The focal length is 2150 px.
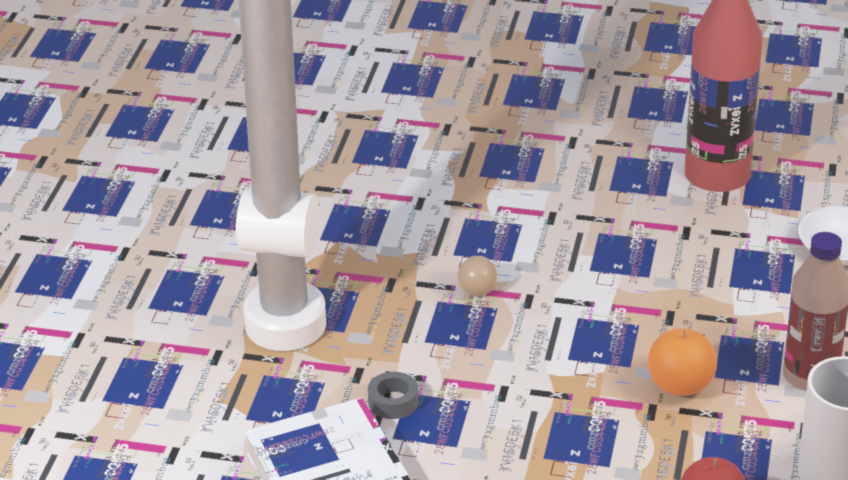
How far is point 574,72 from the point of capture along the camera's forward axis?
265.8 cm

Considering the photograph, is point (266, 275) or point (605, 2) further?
point (605, 2)

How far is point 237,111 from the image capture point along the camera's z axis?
8.545 ft

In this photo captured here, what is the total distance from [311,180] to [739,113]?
49.5 centimetres

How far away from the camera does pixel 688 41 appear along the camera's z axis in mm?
2710

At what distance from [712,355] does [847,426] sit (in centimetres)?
19.6

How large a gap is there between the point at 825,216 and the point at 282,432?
2.236ft

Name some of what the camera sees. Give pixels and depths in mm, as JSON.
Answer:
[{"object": "bottle", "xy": [816, 310], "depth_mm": 2115}]

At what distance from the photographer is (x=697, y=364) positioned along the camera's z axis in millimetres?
2138

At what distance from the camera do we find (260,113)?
82.32 inches

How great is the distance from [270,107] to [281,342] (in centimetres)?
27.7

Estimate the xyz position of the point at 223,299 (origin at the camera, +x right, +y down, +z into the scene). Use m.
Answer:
(-0.216, 0.064, 2.316)

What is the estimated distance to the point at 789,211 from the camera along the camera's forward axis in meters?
2.421

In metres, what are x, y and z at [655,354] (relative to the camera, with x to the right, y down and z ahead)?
(0.232, 0.115, 2.153)

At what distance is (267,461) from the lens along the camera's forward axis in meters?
2.067

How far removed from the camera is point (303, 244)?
2.161 m

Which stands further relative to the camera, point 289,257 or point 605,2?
point 605,2

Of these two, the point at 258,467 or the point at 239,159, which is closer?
the point at 258,467
